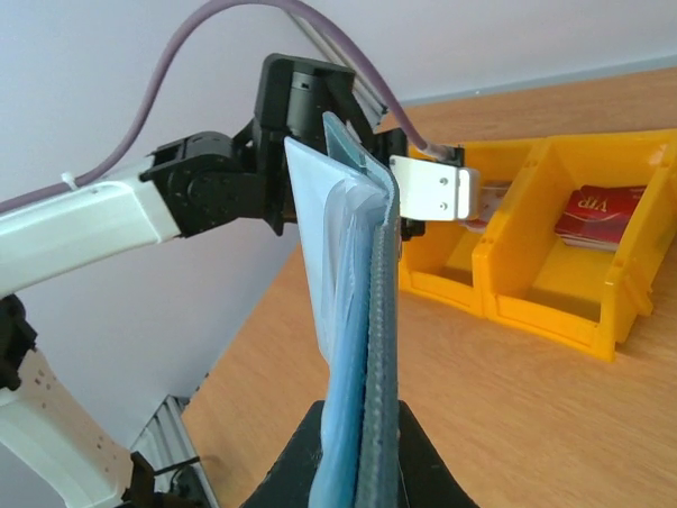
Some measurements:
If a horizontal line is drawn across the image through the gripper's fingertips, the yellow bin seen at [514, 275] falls above it.
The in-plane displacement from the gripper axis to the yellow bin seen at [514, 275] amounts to 14.6 cm to the right and 11.7 cm down.
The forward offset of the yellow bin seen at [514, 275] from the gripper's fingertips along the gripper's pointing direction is 30.0 cm.
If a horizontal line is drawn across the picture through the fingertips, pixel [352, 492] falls below it.
